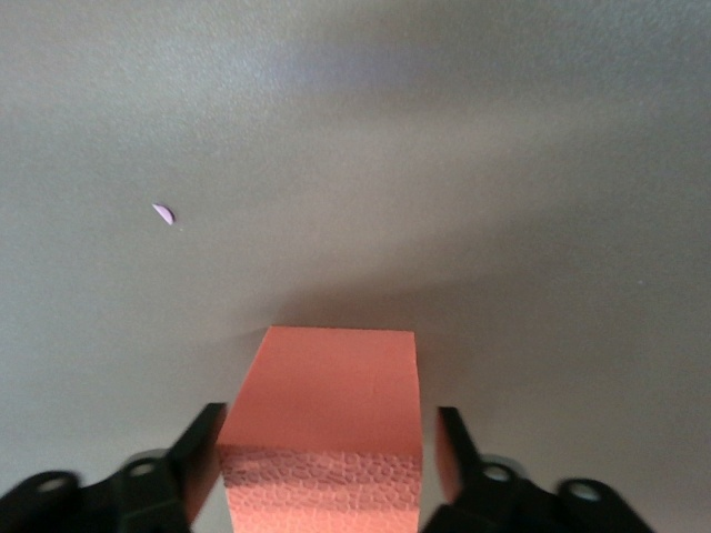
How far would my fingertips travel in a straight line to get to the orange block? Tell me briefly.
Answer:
Measured at the fingertips, my distance to the orange block is 56 mm.
